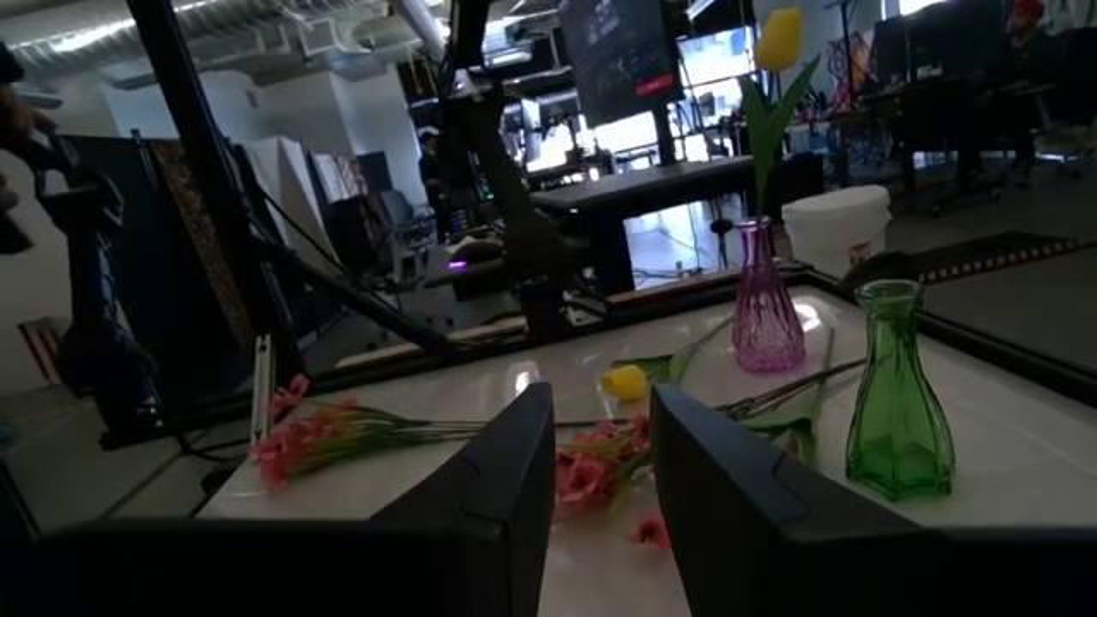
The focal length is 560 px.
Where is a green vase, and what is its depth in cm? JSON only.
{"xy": [900, 456], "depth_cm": 34.2}
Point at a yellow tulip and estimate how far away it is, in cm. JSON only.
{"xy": [626, 379], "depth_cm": 54.5}
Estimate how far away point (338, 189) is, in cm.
480.1
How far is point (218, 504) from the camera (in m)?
0.526
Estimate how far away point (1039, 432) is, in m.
0.372
